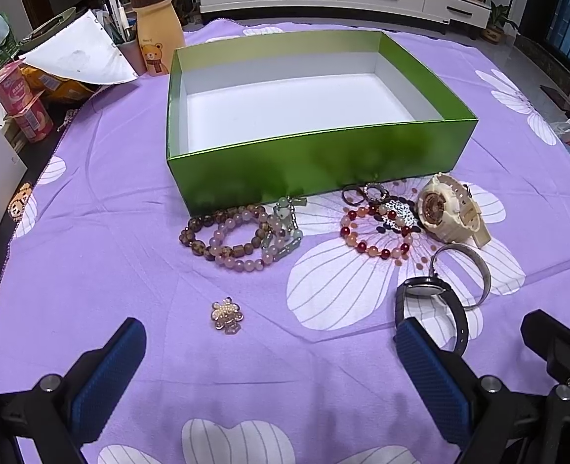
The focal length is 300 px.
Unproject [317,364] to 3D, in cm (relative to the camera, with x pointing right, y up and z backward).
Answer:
(2.3, -9.1, -19.4)

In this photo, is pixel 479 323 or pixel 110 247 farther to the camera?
pixel 110 247

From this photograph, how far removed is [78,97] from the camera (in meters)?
0.36

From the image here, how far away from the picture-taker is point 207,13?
145.5cm

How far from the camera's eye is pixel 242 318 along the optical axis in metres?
0.21

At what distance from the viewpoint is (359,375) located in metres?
0.19

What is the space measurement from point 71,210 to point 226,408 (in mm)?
245

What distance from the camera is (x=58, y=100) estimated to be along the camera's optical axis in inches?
13.35

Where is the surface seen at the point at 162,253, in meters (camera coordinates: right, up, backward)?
(-0.101, -0.018, -0.237)

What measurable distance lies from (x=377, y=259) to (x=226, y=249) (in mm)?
120

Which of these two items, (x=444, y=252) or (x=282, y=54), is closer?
(x=444, y=252)

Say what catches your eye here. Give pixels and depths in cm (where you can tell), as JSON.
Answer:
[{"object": "bear bottle", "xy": [156, 38], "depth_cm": 34.1}, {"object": "black band", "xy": [433, 310]}, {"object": "silver bangle", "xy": [463, 275]}, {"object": "small flower brooch", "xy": [226, 315], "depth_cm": 20.2}, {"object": "red bead bracelet", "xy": [374, 236]}, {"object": "empty green box", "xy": [319, 166], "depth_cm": 23.8}]

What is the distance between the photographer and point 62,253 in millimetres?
233

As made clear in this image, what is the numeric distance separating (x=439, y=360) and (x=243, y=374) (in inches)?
5.74

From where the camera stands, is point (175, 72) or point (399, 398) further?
point (175, 72)

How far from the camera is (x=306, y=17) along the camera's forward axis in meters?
1.55

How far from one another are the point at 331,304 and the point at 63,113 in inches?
18.74

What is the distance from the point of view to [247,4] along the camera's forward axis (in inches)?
55.91
